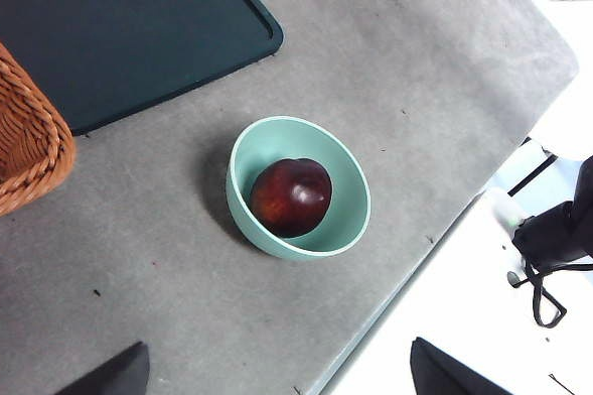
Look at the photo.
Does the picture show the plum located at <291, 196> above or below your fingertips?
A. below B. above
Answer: B
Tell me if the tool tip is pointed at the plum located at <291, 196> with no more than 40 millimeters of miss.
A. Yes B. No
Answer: A
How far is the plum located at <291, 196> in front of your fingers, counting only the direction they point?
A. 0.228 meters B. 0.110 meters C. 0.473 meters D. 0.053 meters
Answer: A
